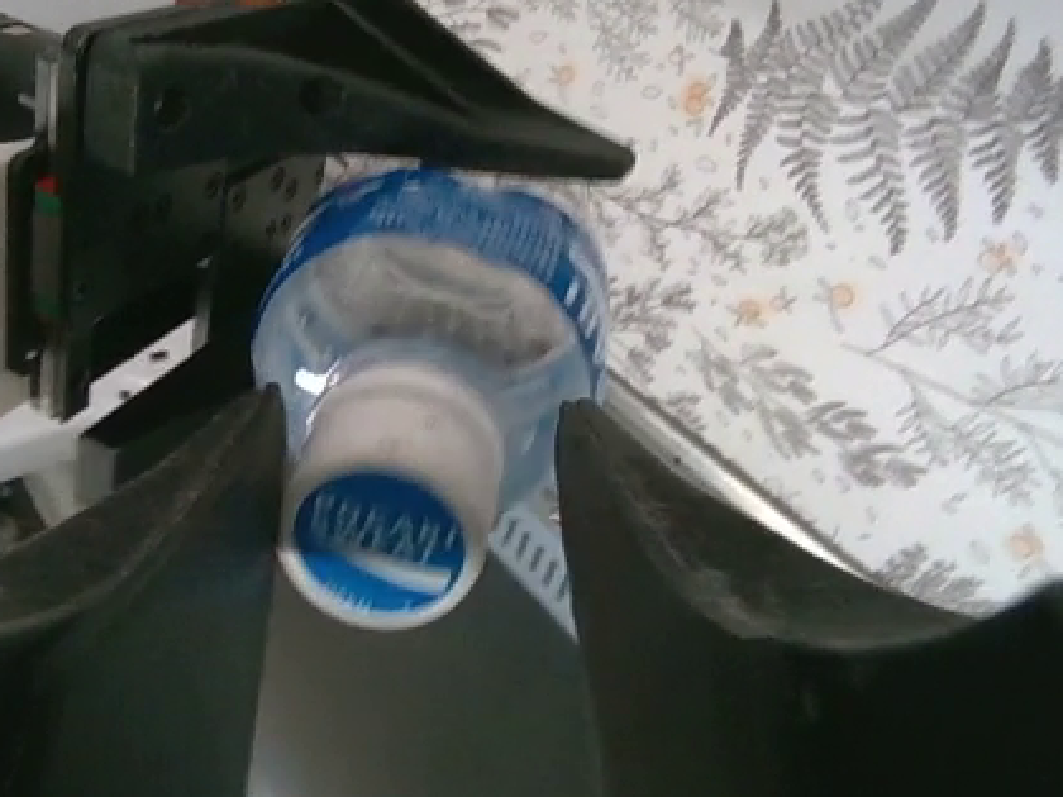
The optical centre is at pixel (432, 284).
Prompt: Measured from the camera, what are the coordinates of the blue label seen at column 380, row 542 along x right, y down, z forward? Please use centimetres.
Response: -0.7, 3.5, 13.5

